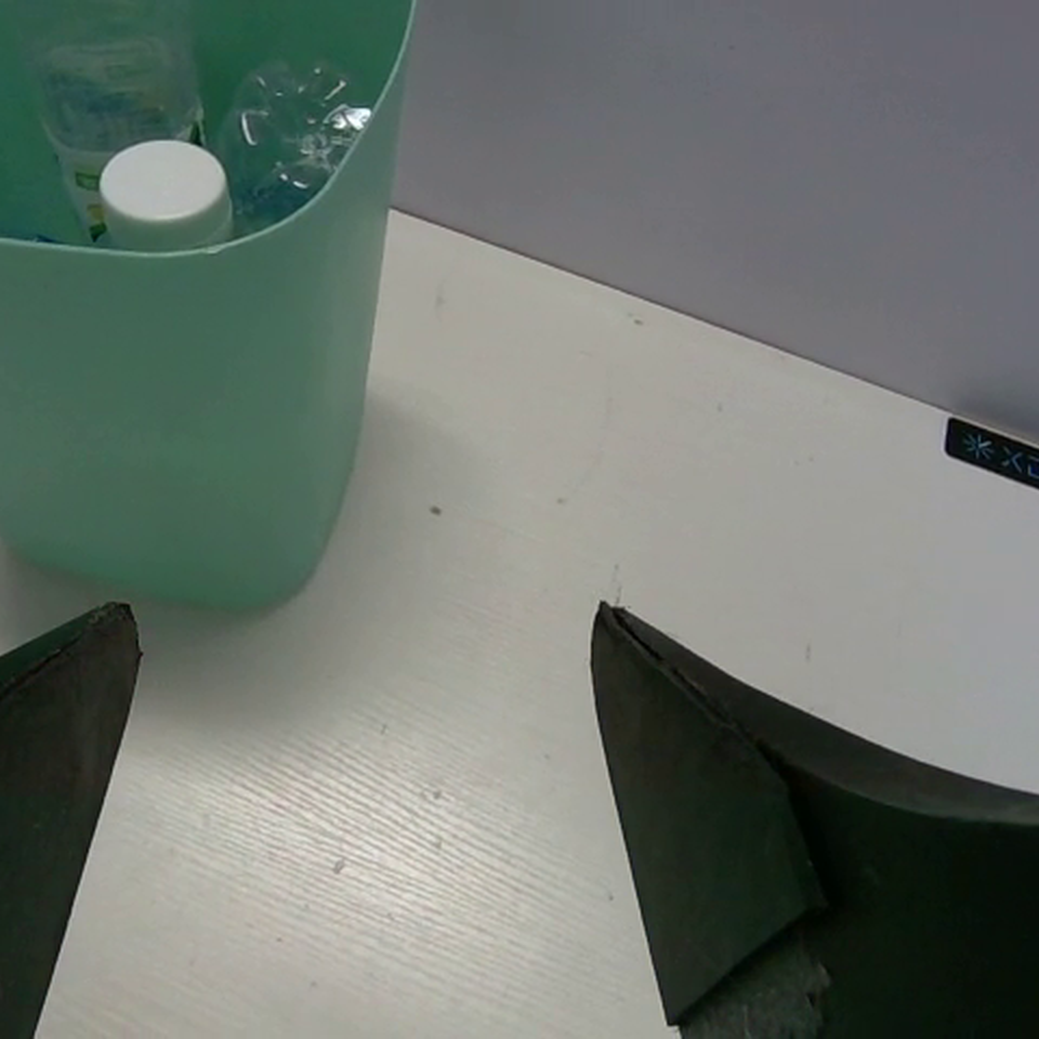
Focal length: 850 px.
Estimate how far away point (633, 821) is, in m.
0.125
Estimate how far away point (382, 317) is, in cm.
55.4
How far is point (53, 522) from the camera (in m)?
0.366
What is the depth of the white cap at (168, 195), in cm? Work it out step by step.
True span: about 3.8 cm
Endpoints: (102, 195), (228, 195)
Span in pixels = 228 - 102 = 126 px
Depth = focal length * true span / span in pixels = 850 * 3.8 / 126 = 25.6 cm
